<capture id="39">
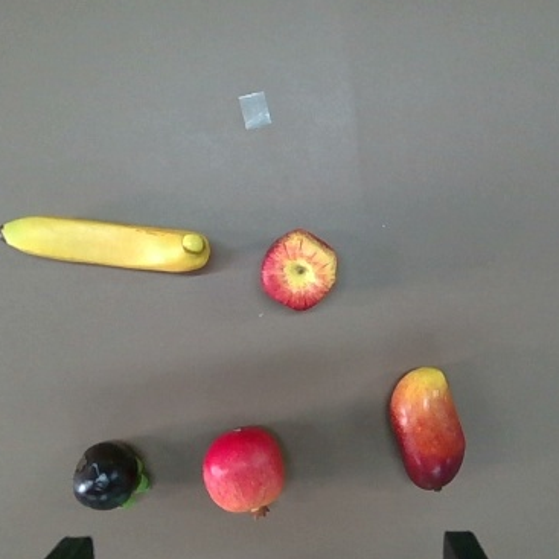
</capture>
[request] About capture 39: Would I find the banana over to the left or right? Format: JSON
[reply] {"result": "left"}
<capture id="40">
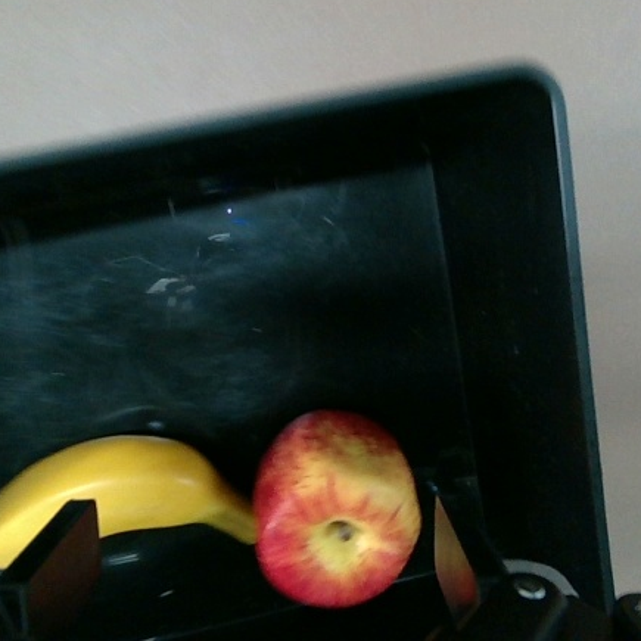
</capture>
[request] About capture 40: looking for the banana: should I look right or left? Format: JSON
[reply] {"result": "left"}
